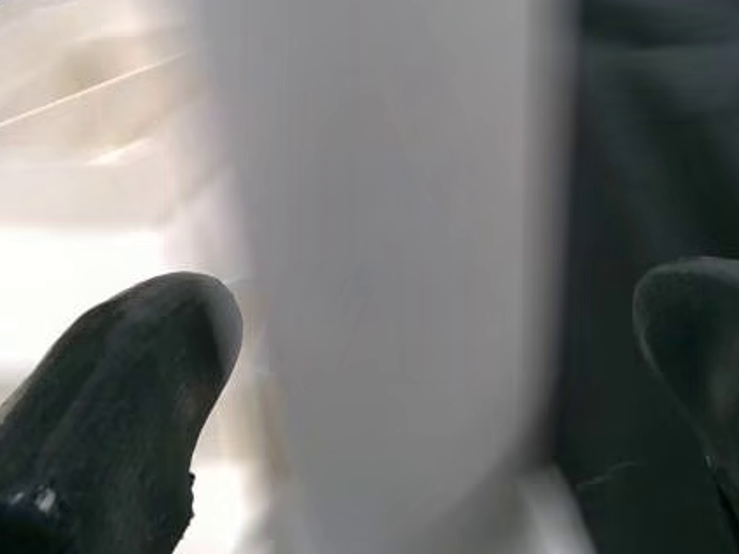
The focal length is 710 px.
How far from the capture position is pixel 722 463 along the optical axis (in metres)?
0.080

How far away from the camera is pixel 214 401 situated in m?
0.092

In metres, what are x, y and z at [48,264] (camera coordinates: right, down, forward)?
(-0.125, -0.005, 0.275)

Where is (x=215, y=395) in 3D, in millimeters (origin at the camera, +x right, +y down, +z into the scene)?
(-20, 15, 92)

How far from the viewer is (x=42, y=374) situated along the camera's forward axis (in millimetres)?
71

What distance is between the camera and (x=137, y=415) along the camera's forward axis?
70mm

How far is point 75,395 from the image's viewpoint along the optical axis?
0.219 feet

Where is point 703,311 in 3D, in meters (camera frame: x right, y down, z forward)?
(0.041, 0.004, 0.086)

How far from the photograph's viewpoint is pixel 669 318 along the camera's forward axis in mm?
92

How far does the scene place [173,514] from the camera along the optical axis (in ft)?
0.249

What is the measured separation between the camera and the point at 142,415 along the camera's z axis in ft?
0.232

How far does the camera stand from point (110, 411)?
67 millimetres
